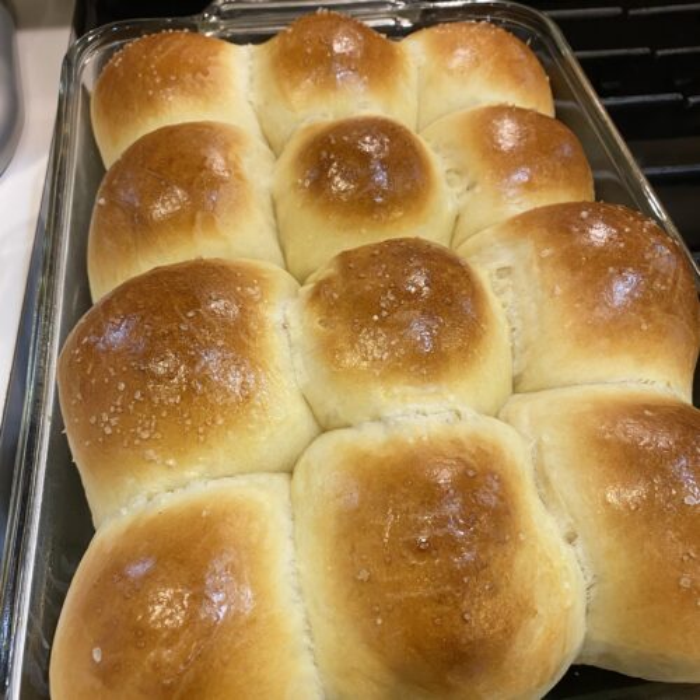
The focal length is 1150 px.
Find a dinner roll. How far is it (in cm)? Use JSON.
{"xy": [184, 381], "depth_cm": 32.8}
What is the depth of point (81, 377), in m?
0.336
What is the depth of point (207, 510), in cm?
31.4
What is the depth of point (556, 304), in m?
0.354
